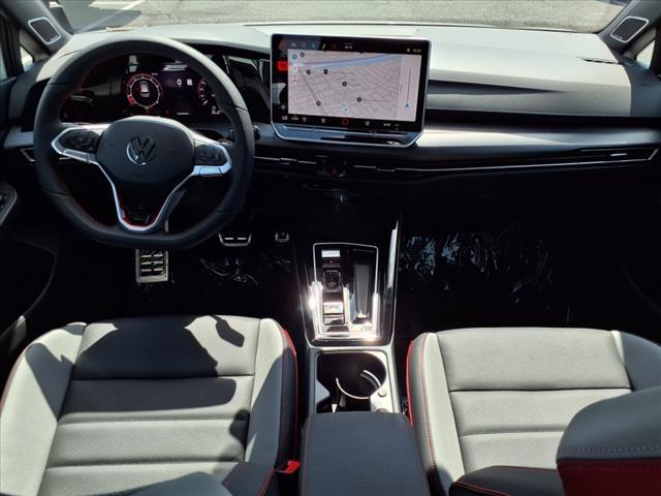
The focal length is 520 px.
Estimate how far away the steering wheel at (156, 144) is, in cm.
89.5
